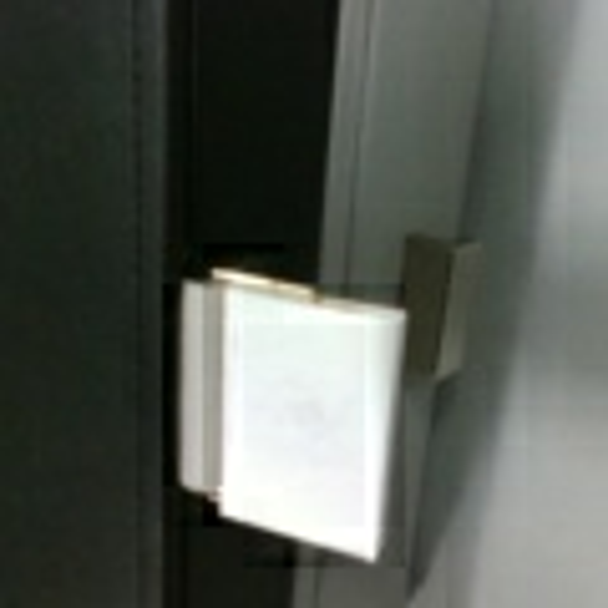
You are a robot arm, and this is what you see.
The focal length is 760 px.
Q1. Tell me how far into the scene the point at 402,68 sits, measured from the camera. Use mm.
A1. 172 mm, roughly.

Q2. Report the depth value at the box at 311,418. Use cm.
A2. Around 12.7 cm.

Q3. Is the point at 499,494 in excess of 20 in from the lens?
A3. No

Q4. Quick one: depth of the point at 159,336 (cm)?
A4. Approximately 13.7 cm.

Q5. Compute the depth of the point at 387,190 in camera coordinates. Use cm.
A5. 18.0 cm from the camera.

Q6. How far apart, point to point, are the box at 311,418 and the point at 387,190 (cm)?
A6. Around 7.3 cm.

